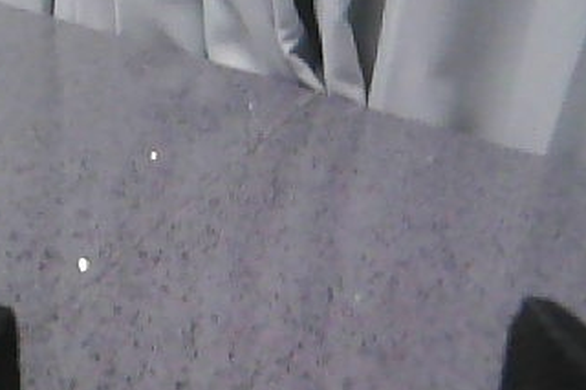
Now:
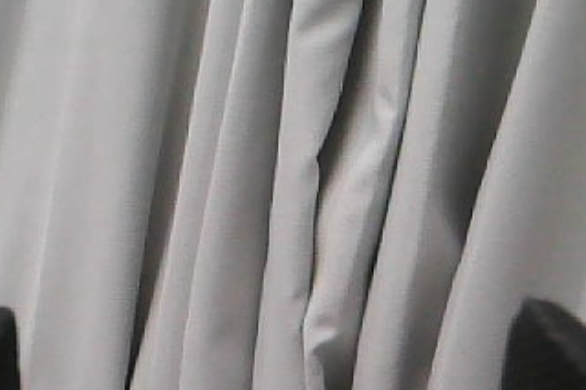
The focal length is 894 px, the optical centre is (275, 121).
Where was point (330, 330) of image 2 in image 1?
out of view
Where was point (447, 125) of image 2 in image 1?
out of view
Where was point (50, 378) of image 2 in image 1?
out of view
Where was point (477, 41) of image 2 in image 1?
out of view
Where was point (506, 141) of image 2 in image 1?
out of view
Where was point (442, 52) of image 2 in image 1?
out of view
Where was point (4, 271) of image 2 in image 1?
out of view
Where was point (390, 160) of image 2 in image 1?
out of view
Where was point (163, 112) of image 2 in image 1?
out of view
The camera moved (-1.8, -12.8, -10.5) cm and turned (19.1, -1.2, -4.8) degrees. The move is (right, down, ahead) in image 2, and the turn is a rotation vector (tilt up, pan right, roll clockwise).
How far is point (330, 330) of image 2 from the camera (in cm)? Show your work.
Match in image 1: out of view, so can't triangulate
Estimated depth ~ 59.8 cm
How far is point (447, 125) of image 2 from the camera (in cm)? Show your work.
Match in image 1: out of view, so can't triangulate
Estimated depth ~ 57.7 cm
